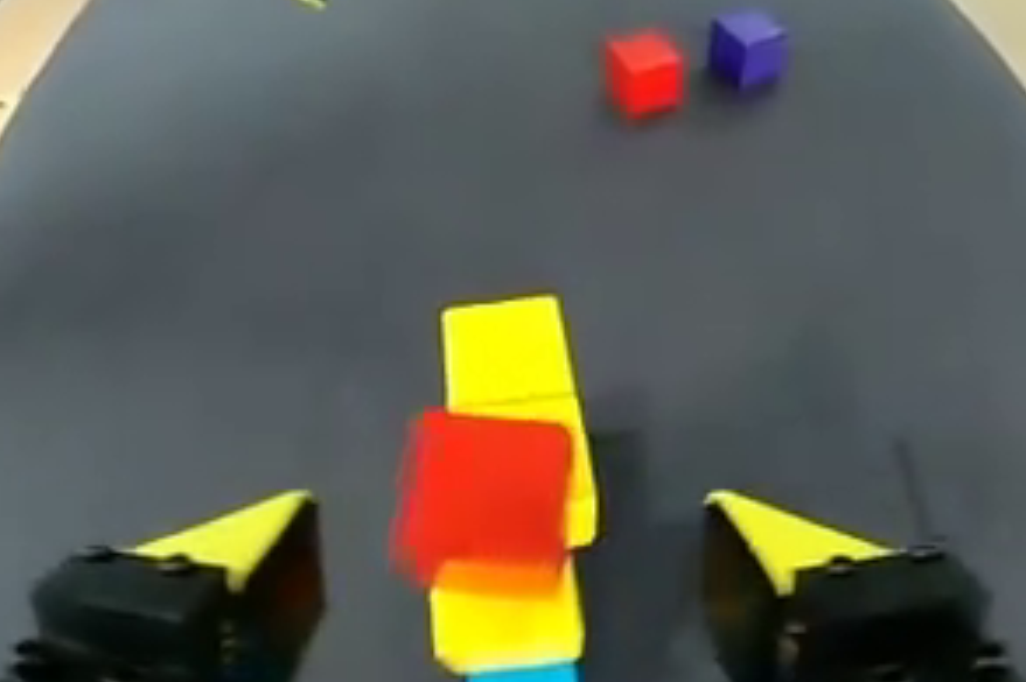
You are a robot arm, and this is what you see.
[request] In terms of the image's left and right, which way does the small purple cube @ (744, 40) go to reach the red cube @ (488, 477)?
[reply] left
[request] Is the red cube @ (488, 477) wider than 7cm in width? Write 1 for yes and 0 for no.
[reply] 0
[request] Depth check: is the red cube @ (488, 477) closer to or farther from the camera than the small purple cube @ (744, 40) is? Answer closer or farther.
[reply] closer
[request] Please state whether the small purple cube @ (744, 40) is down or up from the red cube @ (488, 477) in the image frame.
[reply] up
